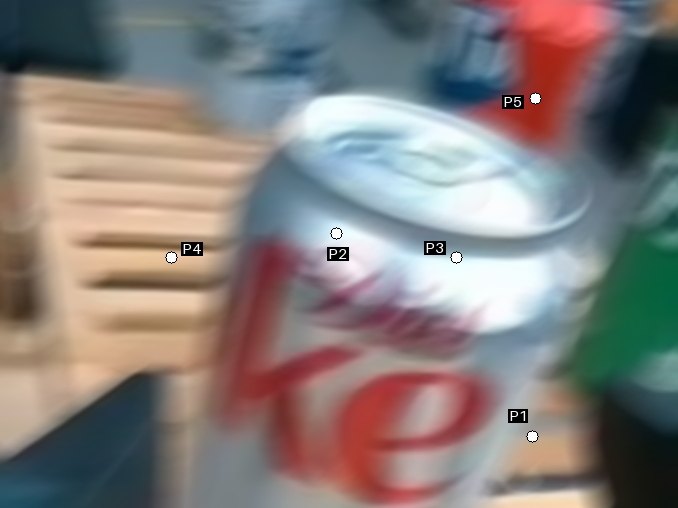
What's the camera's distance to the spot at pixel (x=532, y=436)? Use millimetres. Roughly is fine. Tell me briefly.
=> Estimated at 321 millimeters.
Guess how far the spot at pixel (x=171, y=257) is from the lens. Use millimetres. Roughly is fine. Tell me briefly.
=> Looks like 359 millimeters.
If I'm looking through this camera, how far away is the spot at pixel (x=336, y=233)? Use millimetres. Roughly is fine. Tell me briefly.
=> The camera is 156 millimeters from the spot at pixel (x=336, y=233).
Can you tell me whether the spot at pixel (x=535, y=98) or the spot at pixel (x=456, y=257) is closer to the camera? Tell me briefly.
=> Pretty sure it's the spot at pixel (x=456, y=257).
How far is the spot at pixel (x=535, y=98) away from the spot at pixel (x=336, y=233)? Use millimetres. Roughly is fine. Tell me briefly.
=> 244 millimeters
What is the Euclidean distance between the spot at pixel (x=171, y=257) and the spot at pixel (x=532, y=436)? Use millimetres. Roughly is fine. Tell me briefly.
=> Looks like 146 millimeters.
